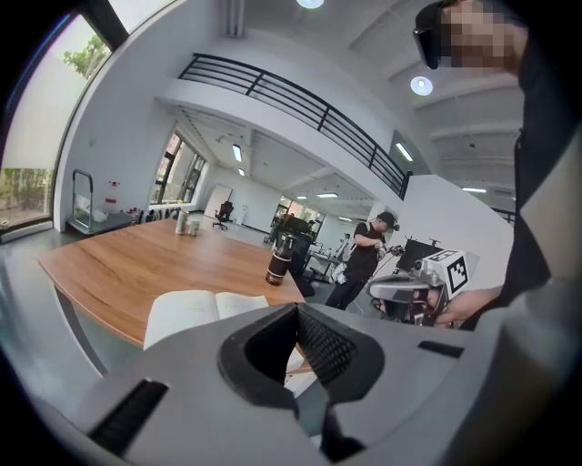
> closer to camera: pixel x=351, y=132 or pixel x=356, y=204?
Pixel x=351, y=132.
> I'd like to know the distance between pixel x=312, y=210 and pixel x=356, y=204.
188 cm.
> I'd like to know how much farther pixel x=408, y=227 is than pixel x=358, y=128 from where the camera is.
41 cm.
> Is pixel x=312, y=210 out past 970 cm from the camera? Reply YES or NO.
NO.
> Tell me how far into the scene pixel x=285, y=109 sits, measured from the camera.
209 cm.
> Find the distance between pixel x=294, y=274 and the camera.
178 cm.
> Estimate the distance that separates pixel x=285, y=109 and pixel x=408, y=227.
392 cm.
